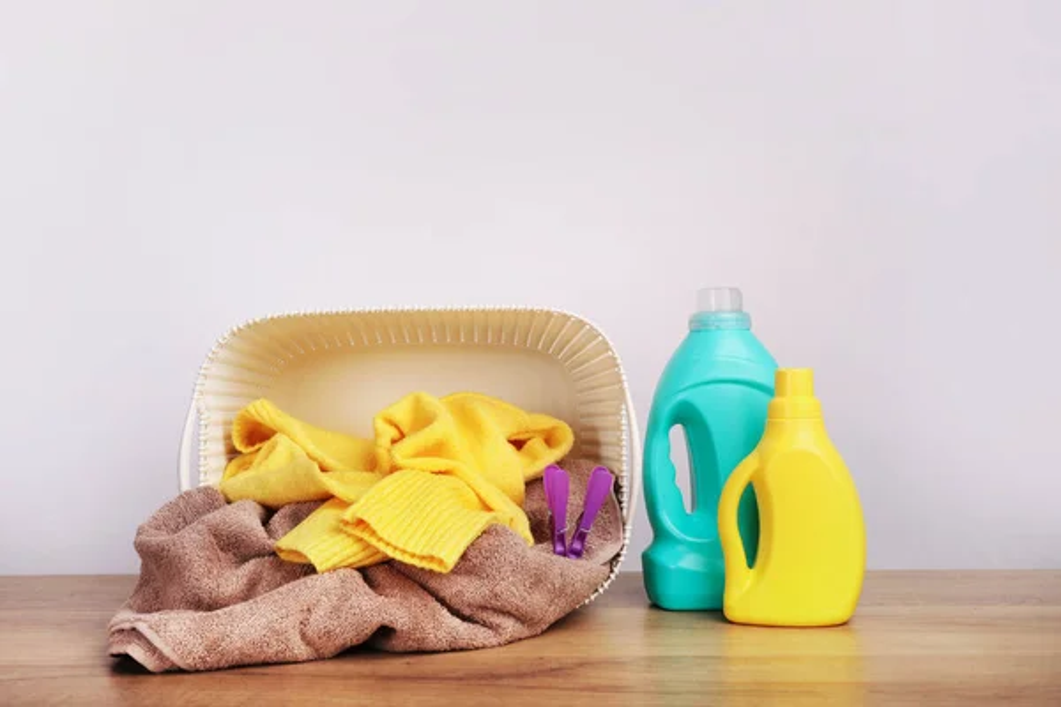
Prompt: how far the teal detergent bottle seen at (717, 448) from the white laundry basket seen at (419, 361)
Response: 0.3 m.

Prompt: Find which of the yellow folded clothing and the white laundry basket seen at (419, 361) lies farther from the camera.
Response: The white laundry basket.

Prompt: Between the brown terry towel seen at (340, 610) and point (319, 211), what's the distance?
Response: 0.6 m.

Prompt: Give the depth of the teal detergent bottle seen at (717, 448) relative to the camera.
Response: 1.7 m.

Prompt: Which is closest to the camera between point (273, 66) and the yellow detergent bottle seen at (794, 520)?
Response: The yellow detergent bottle seen at (794, 520).

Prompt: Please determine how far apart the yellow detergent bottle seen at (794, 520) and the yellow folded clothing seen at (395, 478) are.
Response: 0.3 m.

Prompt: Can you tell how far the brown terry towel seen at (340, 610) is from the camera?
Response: 1.5 m.

